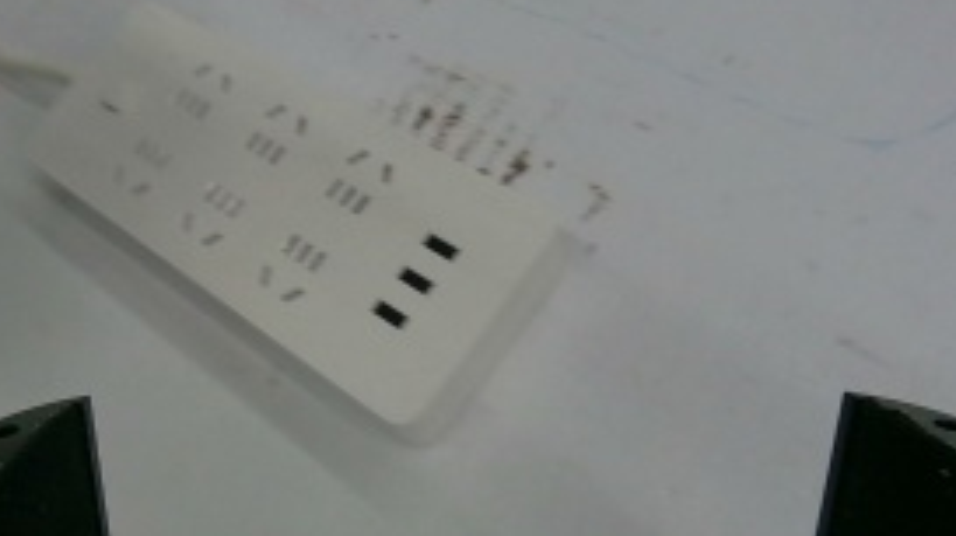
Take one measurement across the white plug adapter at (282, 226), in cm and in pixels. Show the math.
Actual span ≈ 8.6 cm
Edges: (226, 306), (363, 112)
Apparent span = √((363 - 226)² + (306 - 112)²) = 237 px
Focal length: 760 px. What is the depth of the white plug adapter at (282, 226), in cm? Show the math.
Distance from the camera = focal length · actual span / apparent span = 760 · 8.6 / 237 = 27.6 cm
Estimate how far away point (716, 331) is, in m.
0.246
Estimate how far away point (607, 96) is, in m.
0.282
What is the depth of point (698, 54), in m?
0.277
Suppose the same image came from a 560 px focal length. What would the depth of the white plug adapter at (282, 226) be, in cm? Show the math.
Distance from the camera = focal length · actual span / apparent span = 560 · 8.6 / 237 = 20.3 cm
